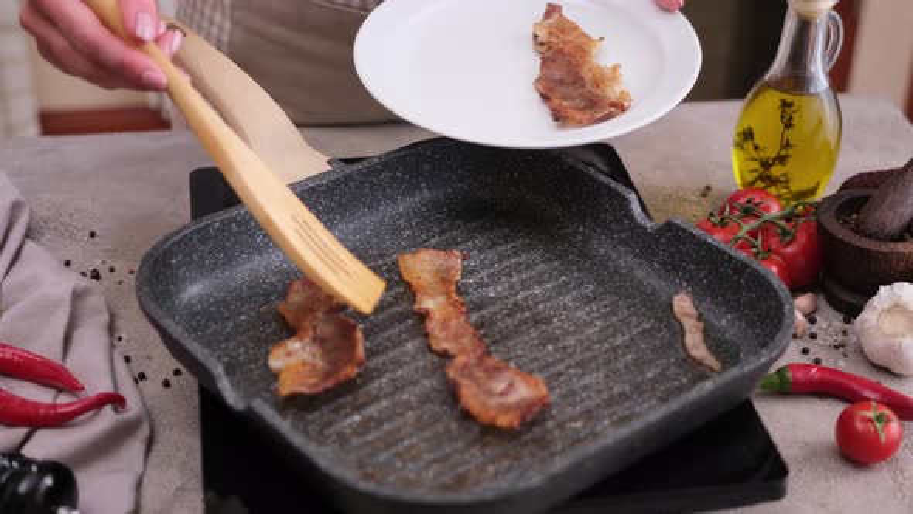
The red cherry tomato at (797, 251) has a depth from the camera of 0.813 meters.
The photo places the crispy bacon piece at (468, 346) at a depth of 0.706 meters.
The surface at (307, 236) appears at a camera distance of 0.697 meters.
The z-distance from the camera to the surface at (827, 288) is 0.823 meters.
The photo places the surface at (223, 338) at a depth of 0.727 meters.
The camera depth at the surface at (400, 339) is 0.726 meters.
